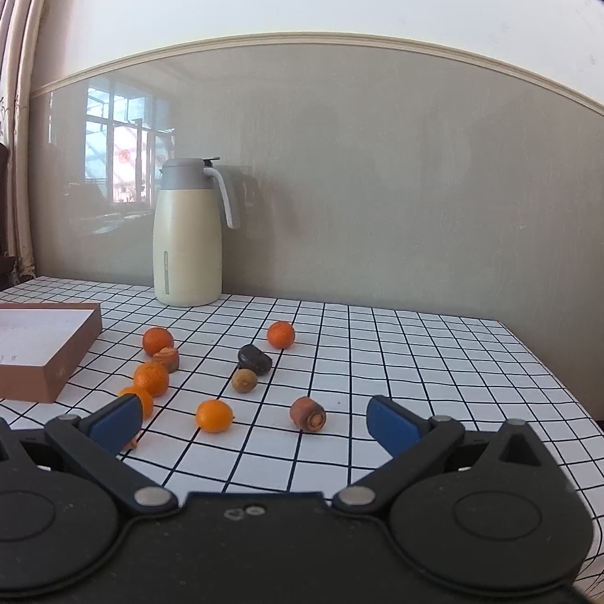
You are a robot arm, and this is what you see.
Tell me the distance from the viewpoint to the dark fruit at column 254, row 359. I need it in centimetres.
40.4 cm
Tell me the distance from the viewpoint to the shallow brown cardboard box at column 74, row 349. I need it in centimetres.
40.2 cm
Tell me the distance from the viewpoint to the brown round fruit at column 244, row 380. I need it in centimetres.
36.9 cm
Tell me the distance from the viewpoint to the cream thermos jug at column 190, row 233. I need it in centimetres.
59.4 cm
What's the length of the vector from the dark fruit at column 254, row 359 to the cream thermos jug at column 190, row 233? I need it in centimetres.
29.6 cm
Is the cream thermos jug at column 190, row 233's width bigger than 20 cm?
nope
